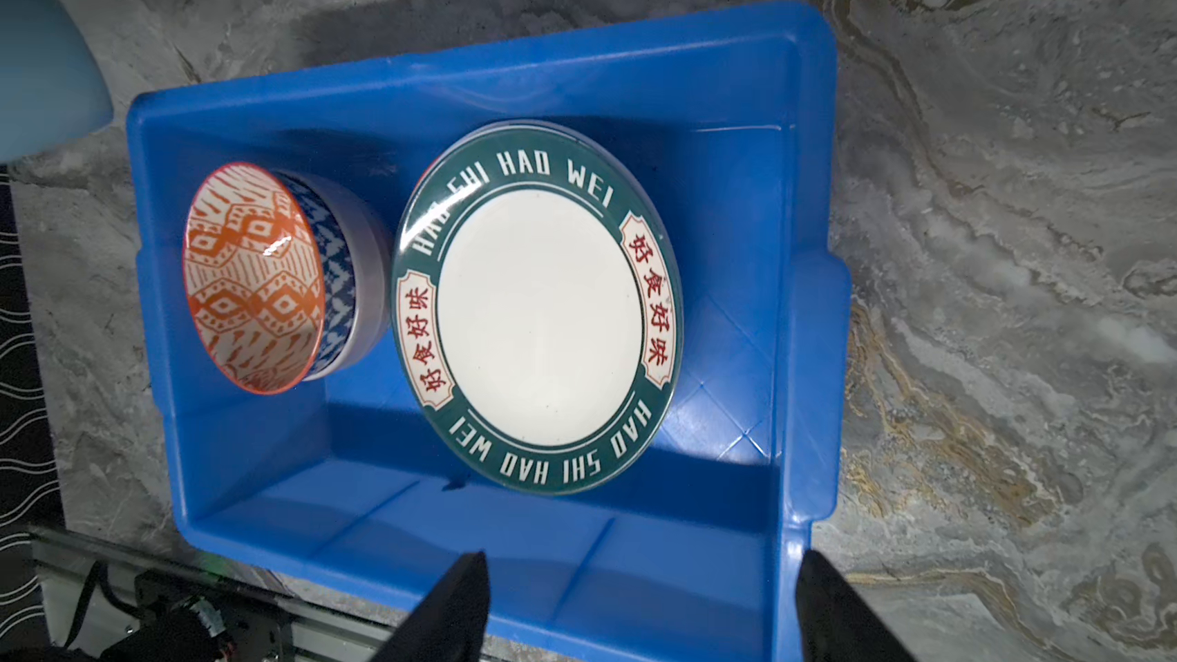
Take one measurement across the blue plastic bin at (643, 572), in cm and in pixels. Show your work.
Actual size ≈ 24.2 cm
Opposite edges: (478, 46), (523, 642)
Size in the image = sqrt((523 - 478)^2 + (642 - 46)^2) = 598 px
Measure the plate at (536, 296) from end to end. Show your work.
Actual size ≈ 18.1 cm
Opposite edges: (520, 121), (553, 494)
Size in the image = sqrt((553 - 520)^2 + (494 - 121)^2) = 374 px
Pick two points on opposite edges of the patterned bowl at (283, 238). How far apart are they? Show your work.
Actual size ≈ 12.2 cm
Opposite edges: (184, 277), (386, 280)
Size in the image = sqrt((386 - 184)^2 + (280 - 277)^2) = 202 px
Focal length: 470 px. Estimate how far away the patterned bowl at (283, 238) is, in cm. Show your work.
Depth = focal length * actual size / size in the image = 470 * 12.2 / 202 = 28.4 cm
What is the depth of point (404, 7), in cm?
30.6
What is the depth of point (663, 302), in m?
0.216
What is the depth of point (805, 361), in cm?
16.2
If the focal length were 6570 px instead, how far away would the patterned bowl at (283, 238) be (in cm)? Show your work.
Depth = focal length * actual size / size in the image = 6570 * 12.2 / 202 = 396.8 cm
